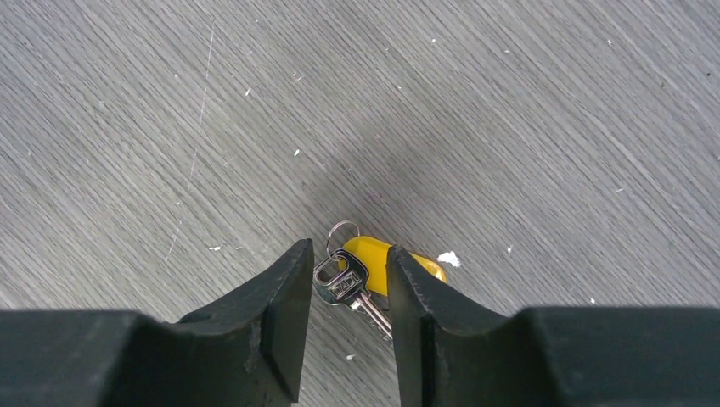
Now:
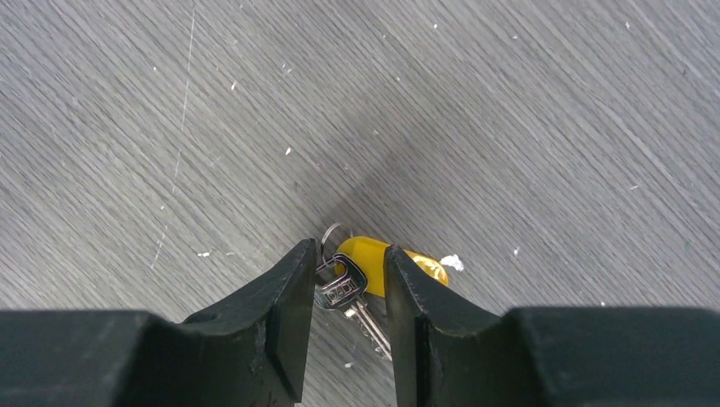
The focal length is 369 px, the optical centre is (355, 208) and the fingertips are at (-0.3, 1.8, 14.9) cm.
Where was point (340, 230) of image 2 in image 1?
[345, 228]
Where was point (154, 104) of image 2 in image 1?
[174, 108]
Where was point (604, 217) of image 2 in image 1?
[591, 218]
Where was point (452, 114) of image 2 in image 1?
[449, 121]
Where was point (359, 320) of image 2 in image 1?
[364, 310]
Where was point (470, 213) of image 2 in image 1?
[466, 212]
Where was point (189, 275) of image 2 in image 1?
[201, 268]
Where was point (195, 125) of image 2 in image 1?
[211, 127]
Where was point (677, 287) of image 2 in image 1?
[662, 285]
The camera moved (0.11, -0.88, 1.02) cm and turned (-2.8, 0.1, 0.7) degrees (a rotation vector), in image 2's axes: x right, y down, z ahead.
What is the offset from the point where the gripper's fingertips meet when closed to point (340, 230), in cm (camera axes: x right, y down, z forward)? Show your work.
Match in image 1: (345, 228)
Lens distortion: small
Corrected for the turn = (345, 228) rotated by (2.8, -0.1, -0.7) degrees = (345, 210)
Parallax in y = 210 - 230 = -20 px
Pixels from centre = 210 - 208 = 2 px
Depth = (focal length * move down - pixels from centre * move ahead) / parallax = (369 * (-0.88) - 2 * 1.02) / (-20) = (-324.72 - 2.04) / (-20) = -326.76 / (-20) = 16.3 cm
Right of the camera = (x - centre x) * depth / focal length = (340 - 355) * 16.3 / 369 = -0.7 cm
Down from the camera = (y - centre y) * depth / focal length = (230 - 208) * 16.3 / 369 = 1.0 cm
Offset = (right, down, depth) - fingertips = (-0.7, 1.0, 16.3) - (-0.3, 1.8, 14.9) = (-0.4, -0.8, 1.4) cm
Between the fingers? no
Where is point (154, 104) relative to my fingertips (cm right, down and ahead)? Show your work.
Match in image 1: (174, 108)
Lens distortion: small
Corrected for the turn = (174, 108) rotated by (2.8, -0.1, -0.7) degrees = (169, 91)
Parallax in x = 169 - 154 = 15 px
Pixels from centre = 169 - 355 = -186 px
Depth = (focal length * move right - pixels from centre * move ahead) / parallax = (369 * 0.11 - (-186) * 1.02) / 15 = (40.59 - (-189.72)) / 15 = 230.31 / 15 = 15.4 cm
Right of the camera = (x - centre x) * depth / focal length = (154 - 355) * 15.4 / 369 = -8.4 cm
Down from the camera = (y - centre y) * depth / focal length = (104 - 208) * 15.4 / 369 = -4.3 cm
Offset = (right, down, depth) - fingertips = (-8.4, -4.3, 15.4) - (-0.3, 1.8, 14.9) = (-8.1, -6.1, 0.5) cm
Between the fingers? no
